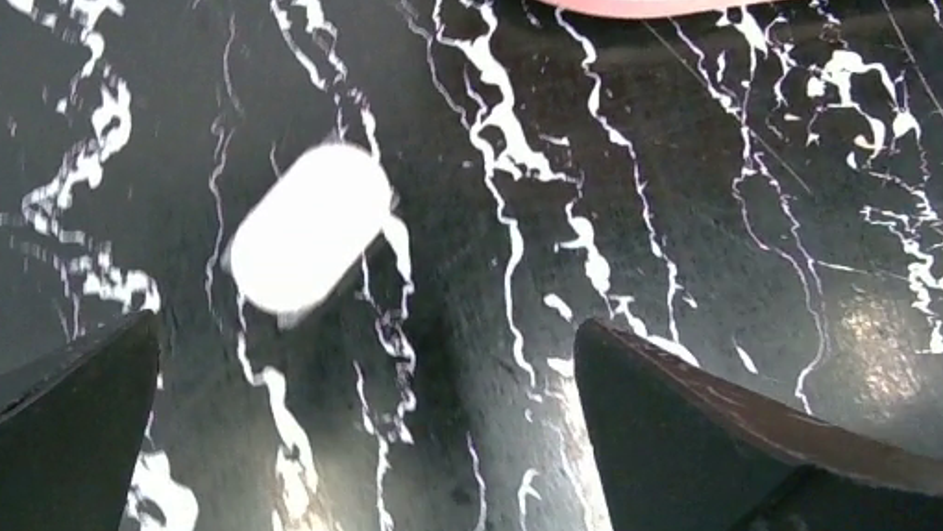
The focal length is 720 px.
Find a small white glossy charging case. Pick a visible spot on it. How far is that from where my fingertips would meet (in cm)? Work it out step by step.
Where the fingertips would meet: at (365, 333), depth ≈ 14.9 cm
Small white glossy charging case: at (328, 206), depth ≈ 25.7 cm
Ahead = object depth − fingertip depth = 25.7 − 14.9 = 10.8 cm
Right of the fingertips ≈ -1.5 cm
Down from the fingertips ≈ -3.1 cm
Distance = √(ahead² + right² + down²) = √(10.8² + (-1.5)² + (-3.1)²) = 11.3 cm
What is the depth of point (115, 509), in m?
0.126
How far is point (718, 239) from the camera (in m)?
0.266
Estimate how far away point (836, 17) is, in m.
0.276
